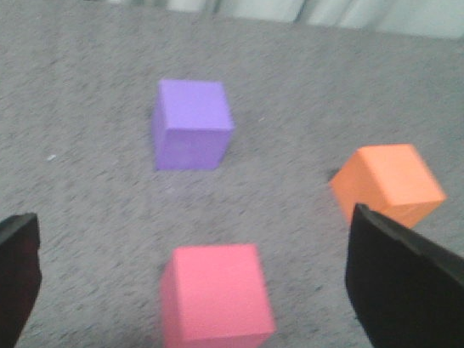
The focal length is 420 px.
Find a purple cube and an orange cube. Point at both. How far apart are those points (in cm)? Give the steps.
Purple cube: at (193, 125), depth ≈ 35.8 cm
Orange cube: at (387, 178), depth ≈ 36.6 cm
Difference in the image plane ≈ 17.6 cm
Depth difference = 36.6 − 35.8 = 0.8 cm
Straight-line distance = √(difference in the image plane² + depth difference²) = √(17.6² + 0.8²) = 17.6 cm
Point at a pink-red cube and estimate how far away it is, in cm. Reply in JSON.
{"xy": [217, 315], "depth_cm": 26.0}
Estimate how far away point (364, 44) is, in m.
0.617
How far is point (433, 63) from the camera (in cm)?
62.4
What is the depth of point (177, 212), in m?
0.368
